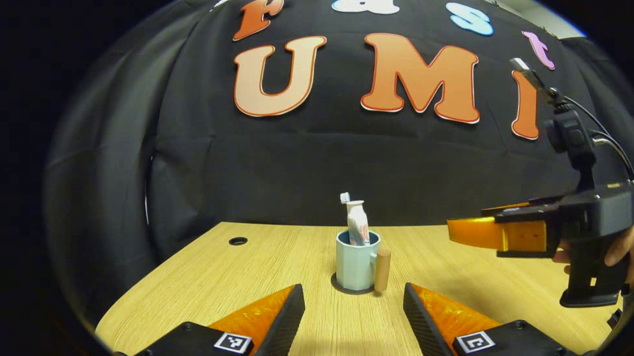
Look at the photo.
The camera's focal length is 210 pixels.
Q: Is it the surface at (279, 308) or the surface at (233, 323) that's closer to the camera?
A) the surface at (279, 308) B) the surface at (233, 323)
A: B) the surface at (233, 323)
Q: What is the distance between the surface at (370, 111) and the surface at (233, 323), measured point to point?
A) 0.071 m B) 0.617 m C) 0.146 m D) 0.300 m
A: B) 0.617 m
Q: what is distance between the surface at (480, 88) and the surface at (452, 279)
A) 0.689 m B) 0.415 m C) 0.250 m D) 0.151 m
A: A) 0.689 m
